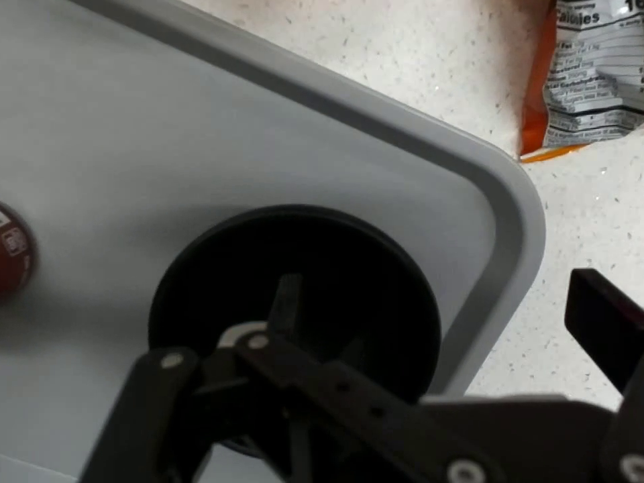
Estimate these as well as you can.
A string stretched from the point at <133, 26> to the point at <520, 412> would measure 22.0 cm.
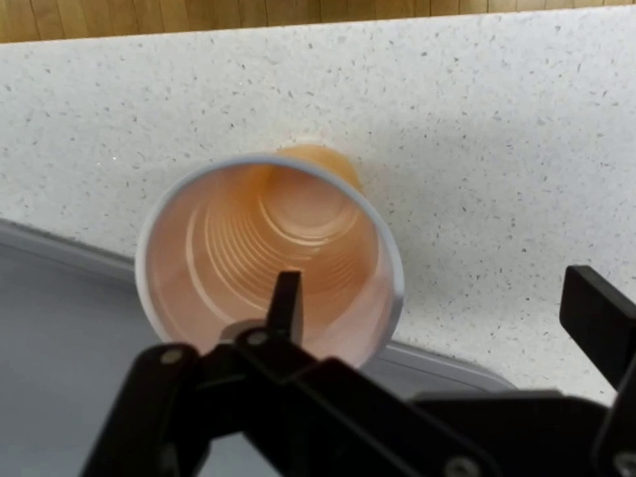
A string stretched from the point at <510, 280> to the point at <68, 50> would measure 27.8 cm.
